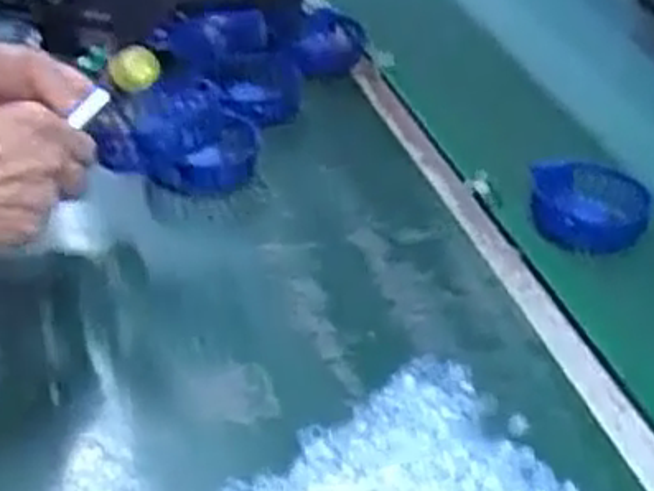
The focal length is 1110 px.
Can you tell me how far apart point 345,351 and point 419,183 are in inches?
8.50

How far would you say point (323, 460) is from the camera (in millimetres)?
584

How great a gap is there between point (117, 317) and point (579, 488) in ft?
1.088

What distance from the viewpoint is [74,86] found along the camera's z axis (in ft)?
2.402

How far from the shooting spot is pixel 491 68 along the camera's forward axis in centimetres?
113.6

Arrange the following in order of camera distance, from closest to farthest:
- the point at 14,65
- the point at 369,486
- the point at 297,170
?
the point at 369,486 → the point at 14,65 → the point at 297,170

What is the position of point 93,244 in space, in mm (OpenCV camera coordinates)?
(-164, -1, 775)

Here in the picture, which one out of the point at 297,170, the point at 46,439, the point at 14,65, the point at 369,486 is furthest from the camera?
the point at 297,170

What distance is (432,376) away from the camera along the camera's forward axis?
64.4cm

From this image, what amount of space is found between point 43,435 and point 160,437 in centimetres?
7.3

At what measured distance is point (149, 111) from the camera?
2.392 ft

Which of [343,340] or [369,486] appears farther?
[343,340]

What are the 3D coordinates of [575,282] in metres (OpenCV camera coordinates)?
(0.183, 0.027, 0.819)

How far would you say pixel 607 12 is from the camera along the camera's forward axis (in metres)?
1.369

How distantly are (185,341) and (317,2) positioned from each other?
478 mm

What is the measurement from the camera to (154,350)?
0.721m

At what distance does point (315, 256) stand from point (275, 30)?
1.000 feet

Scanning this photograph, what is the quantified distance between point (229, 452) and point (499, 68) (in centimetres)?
64.9

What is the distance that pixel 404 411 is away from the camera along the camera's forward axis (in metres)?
0.618

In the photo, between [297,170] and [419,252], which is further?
[297,170]

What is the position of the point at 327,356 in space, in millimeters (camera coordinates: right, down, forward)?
(0, 67, 669)

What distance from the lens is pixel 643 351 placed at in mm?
784
